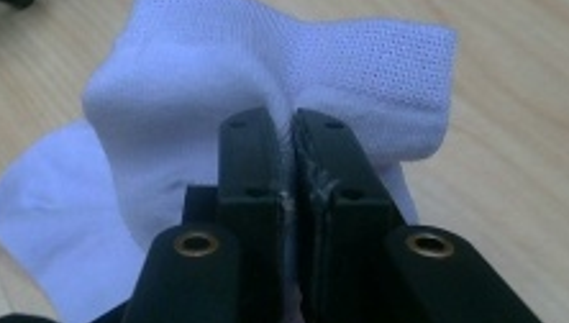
Is the separation between the spot at pixel (270, 283) and the camera under 3.8 centimetres? Return a boolean.
=> false
Is the separation between the spot at pixel (519, 147) and the camera under 20 centimetres? Return a boolean.
=> false
What's the range from the camera to the spot at pixel (249, 316)?
=> 8.0 centimetres, roughly.
I'd like to know which is nearer the camera: the spot at pixel (349, 288) or the spot at pixel (519, 155).
=> The closer one is the spot at pixel (349, 288).
The spot at pixel (329, 160) from the spot at pixel (375, 211), distance?
=> Approximately 1.3 centimetres.
